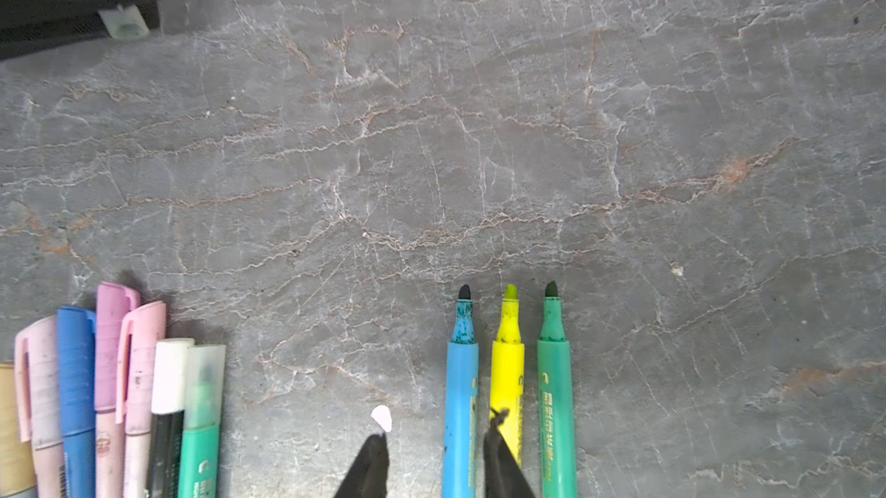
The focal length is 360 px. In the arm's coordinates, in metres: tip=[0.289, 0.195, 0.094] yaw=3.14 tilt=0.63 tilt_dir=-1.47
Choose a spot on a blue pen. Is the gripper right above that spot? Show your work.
Blue pen: at (463, 348)
Spot straight below the gripper: (440, 390)
Gap right in the picture ≈ 0.011 m
Gap up in the picture ≈ 0.020 m
Picture right, in the arm's axes = (cos(yaw), sin(yaw)) = (cos(3.14), sin(3.14)) = (-1.000, 0.002)
Picture up, in the arm's axes = (-sin(yaw), cos(yaw)) = (-0.002, -1.000)
Move = gap right × picture right + gap up × picture up = 0.011 × (-1.000, 0.002) + 0.020 × (-0.002, -1.000) = (-0.011, -0.020) m
Target = tip + move = (0.289, 0.195) + (-0.011, -0.020) = (0.278, 0.175) m
Distance to move = √((-0.011)² + (-0.020)²) = 0.023 m
Lined up (within 0.02 m)? 0.023 ≥ 0.02, so no
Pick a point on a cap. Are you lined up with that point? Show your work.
Cap: at (170, 348)
Spot straight below the gripper: (440, 390)
Gap right in the picture ≈ -0.128 m
Gap up in the picture ≈ 0.021 m
Picture right, in the arm's axes = (cos(yaw), sin(yaw)) = (cos(3.14), sin(3.14)) = (-1.000, 0.002)
Picture up, in the arm's axes = (-sin(yaw), cos(yaw)) = (-0.002, -1.000)
Move = gap right × picture right + gap up × picture up = -0.128 × (-1.000, 0.002) + 0.021 × (-0.002, -1.000) = (0.128, -0.021) m
Target = tip + move = (0.289, 0.195) + (0.128, -0.021) = (0.417, 0.174) m
Distance to move = √(0.128² + (-0.021)²) = 0.130 m
Lined up (within 0.02 m)? 0.130 ≥ 0.02, so no
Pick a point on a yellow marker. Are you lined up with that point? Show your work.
Yellow marker: at (508, 348)
Spot straight below the gripper: (440, 390)
Gap right in the picture ≈ 0.032 m
Gap up in the picture ≈ 0.020 m
Picture right, in the arm's axes = (cos(yaw), sin(yaw)) = (cos(3.14), sin(3.14)) = (-1.000, 0.002)
Picture up, in the arm's axes = (-sin(yaw), cos(yaw)) = (-0.002, -1.000)
Move = gap right × picture right + gap up × picture up = 0.032 × (-1.000, 0.002) + 0.020 × (-0.002, -1.000) = (-0.032, -0.020) m
Target = tip + move = (0.289, 0.195) + (-0.032, -0.020) = (0.257, 0.175) m
Distance to move = √((-0.032)² + (-0.020)²) = 0.038 m
Lined up (within 0.02 m)? 0.038 ≥ 0.02, so no
